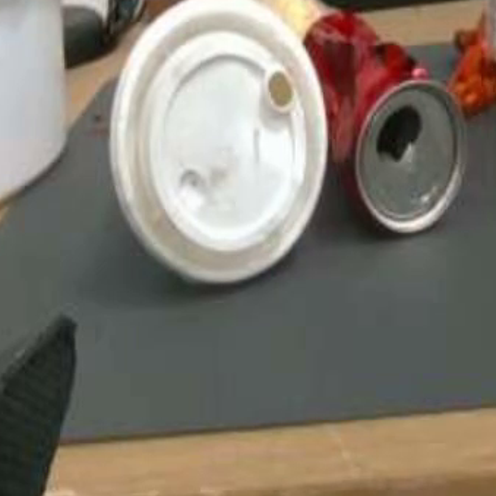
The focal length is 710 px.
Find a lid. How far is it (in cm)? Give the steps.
Position in the image: (220, 107)
Opposite edges: (110, 138), (325, 138)
Span in pixels = 325 - 110 = 215 px
True span ≈ 8.7 cm
Distance from the camera = focal length × true span / span in pixels = 710 × 8.7 / 215 = 28.7 cm
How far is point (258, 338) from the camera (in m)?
0.269
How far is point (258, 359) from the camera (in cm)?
25.9
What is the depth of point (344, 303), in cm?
28.2
